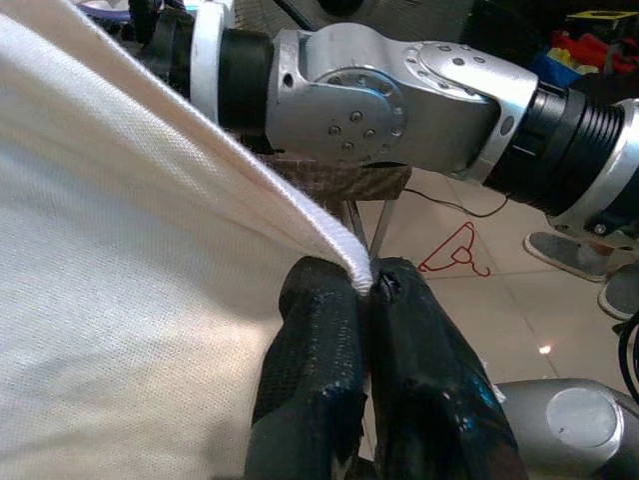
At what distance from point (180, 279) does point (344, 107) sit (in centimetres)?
11.2

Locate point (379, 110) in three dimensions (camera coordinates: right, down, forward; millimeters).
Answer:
(25, -60, 183)

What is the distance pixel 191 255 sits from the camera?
0.363 ft

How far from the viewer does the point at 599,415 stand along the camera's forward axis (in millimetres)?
309

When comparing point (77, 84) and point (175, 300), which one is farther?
point (175, 300)

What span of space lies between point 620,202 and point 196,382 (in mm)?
201

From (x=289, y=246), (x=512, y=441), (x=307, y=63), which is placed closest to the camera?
(x=512, y=441)

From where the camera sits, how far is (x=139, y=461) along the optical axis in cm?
12.0

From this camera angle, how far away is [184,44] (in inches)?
7.18

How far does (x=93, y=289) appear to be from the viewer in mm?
117

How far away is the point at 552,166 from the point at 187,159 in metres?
0.17

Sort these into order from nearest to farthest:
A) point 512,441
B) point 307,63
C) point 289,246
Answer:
point 512,441 < point 289,246 < point 307,63

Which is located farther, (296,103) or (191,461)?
(296,103)

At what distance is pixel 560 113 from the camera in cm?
18.4

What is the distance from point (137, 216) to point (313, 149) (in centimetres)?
11.5

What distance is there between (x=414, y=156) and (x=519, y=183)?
5.4cm

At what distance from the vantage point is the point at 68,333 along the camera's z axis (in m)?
0.12

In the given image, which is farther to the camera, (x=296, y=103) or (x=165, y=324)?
(x=296, y=103)

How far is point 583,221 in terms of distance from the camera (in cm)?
20.5

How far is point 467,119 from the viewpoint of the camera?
186 millimetres

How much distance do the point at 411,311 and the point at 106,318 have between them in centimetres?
9.0

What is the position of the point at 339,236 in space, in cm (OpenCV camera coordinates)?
(0.3, -0.2, 8.3)

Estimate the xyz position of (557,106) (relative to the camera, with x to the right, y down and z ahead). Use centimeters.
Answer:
(10.6, -6.3, 18.4)
